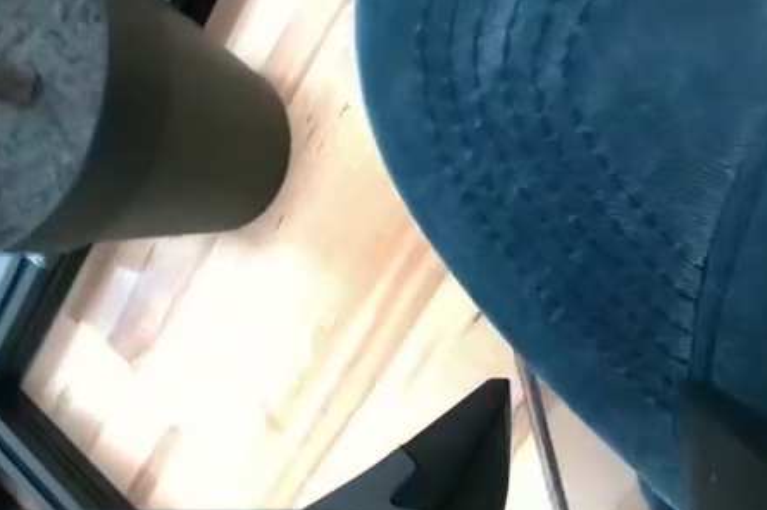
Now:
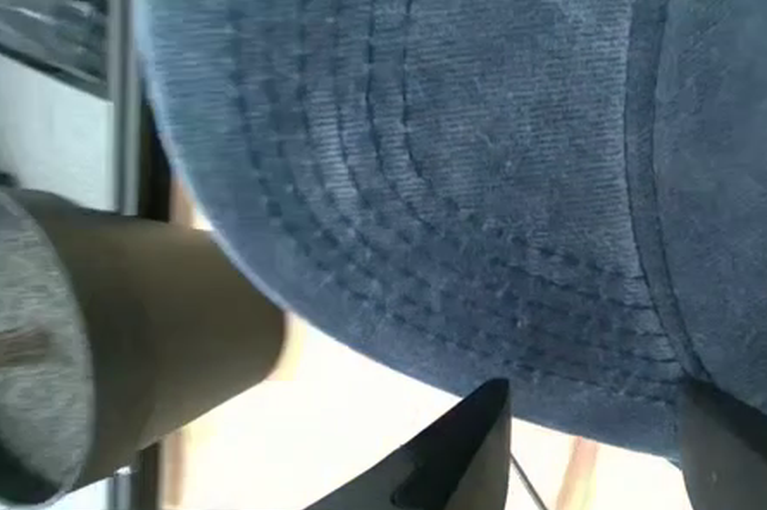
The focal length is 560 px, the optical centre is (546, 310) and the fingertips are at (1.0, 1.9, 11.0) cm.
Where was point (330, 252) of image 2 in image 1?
[446, 104]
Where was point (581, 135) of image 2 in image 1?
[720, 112]
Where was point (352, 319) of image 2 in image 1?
[426, 178]
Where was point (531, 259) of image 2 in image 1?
[617, 202]
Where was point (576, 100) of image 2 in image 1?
[731, 82]
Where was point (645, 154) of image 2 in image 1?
[765, 157]
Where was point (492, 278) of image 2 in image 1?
[572, 201]
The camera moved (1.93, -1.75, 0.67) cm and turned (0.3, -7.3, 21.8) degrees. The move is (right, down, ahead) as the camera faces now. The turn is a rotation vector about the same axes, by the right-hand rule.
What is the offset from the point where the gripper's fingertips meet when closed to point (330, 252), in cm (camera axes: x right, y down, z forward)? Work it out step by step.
Same point in image 1: (446, 104)
Lens distortion: small
Corrected for the turn = (446, 104) rotated by (-0.3, 7.3, -21.8) degrees = (450, 149)
Shift in x = 450 - 330 = 120 px
Pixels from centre = 450 - 546 = -96 px
Depth = (focal length * move right - pixels from centre * move ahead) / shift = (560 * 1.93 - (-96) * 0.67) / 120 = (1080.8 - (-64.32)) / 120 = 1145.12 / 120 = 9.5 cm
Right of the camera = (x - centre x) * depth / focal length = (330 - 546) * 9.5 / 560 = -3.7 cm
Down from the camera = (y - centre y) * depth / focal length = (252 - 310) * 9.5 / 560 = -1.0 cm
Offset = (right, down, depth) - fingertips = (-3.7, -1.0, 9.5) - (1.0, 1.9, 11.0) = (-4.7, -2.9, -1.5) cm
Would the fingertips close on that exact spot? no
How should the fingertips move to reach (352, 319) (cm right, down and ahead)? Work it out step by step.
Same point in image 1: (426, 178)
Lens distortion: small
Corrected for the turn = (426, 178) rotated by (-0.3, 7.3, -21.8) degrees = (459, 224)
Shift in x = 459 - 352 = 107 px
Pixels from centre = 459 - 546 = -87 px
Depth = (focal length * move right - pixels from centre * move ahead) / shift = (560 * 1.93 - (-87) * 0.67) / 107 = (1080.8 - (-58.29)) / 107 = 1139.09 / 107 = 10.6 cm
Right of the camera = (x - centre x) * depth / focal length = (352 - 546) * 10.6 / 560 = -3.7 cm
Down from the camera = (y - centre y) * depth / focal length = (319 - 310) * 10.6 / 560 = 0.2 cm
Offset = (right, down, depth) - fingertips = (-3.7, 0.2, 10.6) - (1.0, 1.9, 11.0) = (-4.7, -1.7, -0.4) cm
Would the fingertips close on that exact spot? maybe
